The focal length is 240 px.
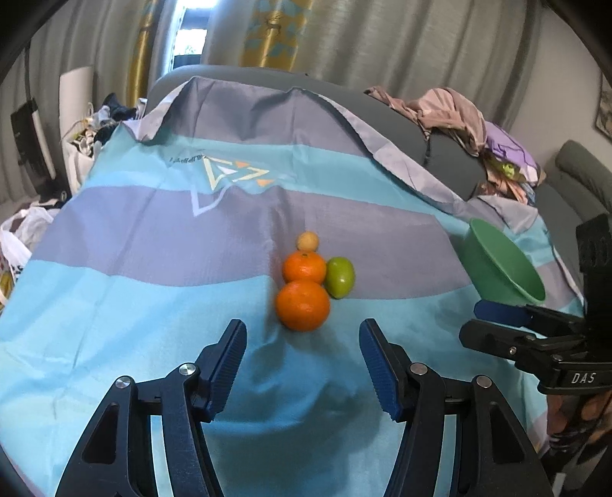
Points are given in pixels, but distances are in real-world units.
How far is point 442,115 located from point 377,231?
1.662 feet

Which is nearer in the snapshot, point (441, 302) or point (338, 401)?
point (338, 401)

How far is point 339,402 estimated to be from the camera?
0.140 metres

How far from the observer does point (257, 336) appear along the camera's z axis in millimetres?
161

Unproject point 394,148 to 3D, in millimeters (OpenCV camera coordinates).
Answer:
(224, -283, 510)

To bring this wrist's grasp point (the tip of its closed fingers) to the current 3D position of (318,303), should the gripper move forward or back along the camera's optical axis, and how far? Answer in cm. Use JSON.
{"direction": "forward", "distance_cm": 5.9}

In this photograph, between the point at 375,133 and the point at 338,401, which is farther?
the point at 375,133

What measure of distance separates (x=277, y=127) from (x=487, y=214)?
64.1cm

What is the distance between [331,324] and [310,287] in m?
0.048

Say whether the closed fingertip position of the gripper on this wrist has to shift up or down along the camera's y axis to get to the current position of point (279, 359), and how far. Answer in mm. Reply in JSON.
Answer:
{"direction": "down", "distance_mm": 37}

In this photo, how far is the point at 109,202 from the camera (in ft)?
0.808

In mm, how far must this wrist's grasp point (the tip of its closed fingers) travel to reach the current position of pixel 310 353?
65

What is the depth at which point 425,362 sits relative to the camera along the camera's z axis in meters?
0.203

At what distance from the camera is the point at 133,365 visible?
0.132 m

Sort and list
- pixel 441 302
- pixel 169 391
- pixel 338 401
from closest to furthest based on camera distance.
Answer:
1. pixel 169 391
2. pixel 338 401
3. pixel 441 302

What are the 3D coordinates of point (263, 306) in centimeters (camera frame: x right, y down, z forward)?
(-3.3, 3.5, 18.1)

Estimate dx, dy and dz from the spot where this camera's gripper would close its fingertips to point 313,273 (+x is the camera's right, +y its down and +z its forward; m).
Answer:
(0.008, -0.025, 0.088)

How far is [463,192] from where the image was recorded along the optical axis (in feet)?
1.988

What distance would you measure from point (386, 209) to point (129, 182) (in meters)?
0.421

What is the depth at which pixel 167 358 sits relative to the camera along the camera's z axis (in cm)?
14.7

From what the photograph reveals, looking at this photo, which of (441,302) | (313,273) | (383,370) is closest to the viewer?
(383,370)

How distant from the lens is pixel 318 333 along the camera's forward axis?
205 millimetres

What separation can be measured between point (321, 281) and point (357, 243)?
11.4 cm

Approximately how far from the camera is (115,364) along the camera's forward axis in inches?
4.96

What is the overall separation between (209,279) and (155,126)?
382mm

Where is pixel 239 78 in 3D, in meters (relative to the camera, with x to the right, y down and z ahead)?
(-0.148, -0.414, 0.399)

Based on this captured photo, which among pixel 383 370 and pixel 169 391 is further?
pixel 383 370
